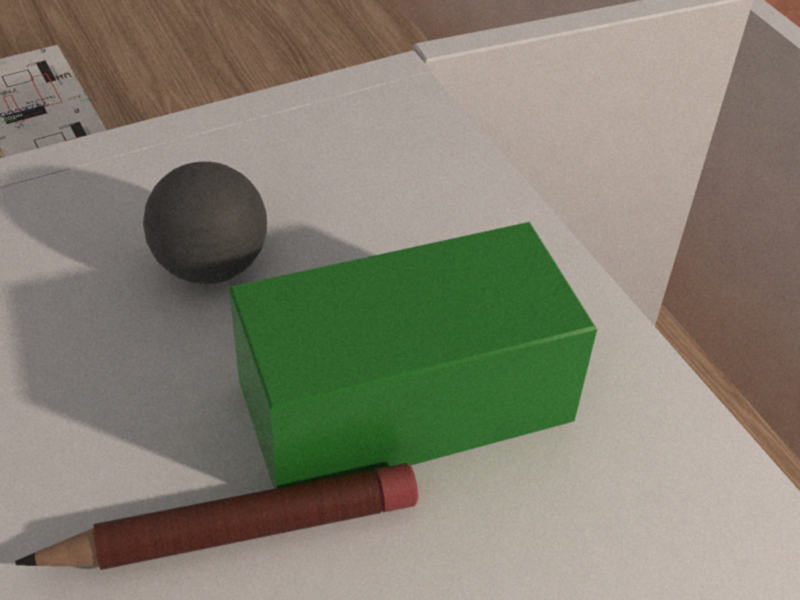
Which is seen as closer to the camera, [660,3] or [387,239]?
[387,239]

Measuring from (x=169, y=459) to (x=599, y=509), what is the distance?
124mm

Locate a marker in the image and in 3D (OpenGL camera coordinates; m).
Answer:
[233, 519], at (-0.044, -0.058, -0.296)

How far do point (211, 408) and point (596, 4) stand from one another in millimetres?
876

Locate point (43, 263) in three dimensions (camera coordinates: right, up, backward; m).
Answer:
(-0.120, 0.012, -0.375)

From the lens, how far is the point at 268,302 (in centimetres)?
30.8

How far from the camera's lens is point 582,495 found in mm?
319

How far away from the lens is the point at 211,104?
0.438 meters

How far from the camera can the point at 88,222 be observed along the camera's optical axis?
0.390 meters

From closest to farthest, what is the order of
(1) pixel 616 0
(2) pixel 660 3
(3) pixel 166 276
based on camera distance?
(3) pixel 166 276 → (2) pixel 660 3 → (1) pixel 616 0

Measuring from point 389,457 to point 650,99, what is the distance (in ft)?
0.937

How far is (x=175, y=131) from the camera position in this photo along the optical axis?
42.6cm

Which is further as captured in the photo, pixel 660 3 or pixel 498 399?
pixel 660 3

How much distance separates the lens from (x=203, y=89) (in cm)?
114.5

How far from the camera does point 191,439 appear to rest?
12.90 inches

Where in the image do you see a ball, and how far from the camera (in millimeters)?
(205, 222), 343 millimeters

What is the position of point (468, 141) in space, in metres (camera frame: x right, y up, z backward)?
(0.026, 0.061, -0.429)

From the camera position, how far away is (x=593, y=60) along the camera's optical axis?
501 millimetres

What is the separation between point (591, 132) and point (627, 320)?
0.188 meters
